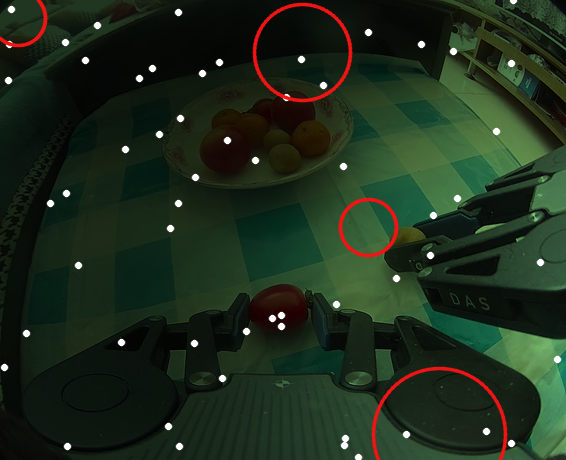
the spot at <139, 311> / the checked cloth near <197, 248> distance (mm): 69
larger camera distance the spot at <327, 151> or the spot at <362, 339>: spot at <327, 151>
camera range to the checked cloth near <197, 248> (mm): 203
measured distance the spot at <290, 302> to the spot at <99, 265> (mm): 177
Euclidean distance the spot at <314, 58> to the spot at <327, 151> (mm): 196
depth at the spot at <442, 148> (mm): 242
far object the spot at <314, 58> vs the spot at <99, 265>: spot at <314, 58>
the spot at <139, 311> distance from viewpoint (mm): 176
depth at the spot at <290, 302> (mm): 141
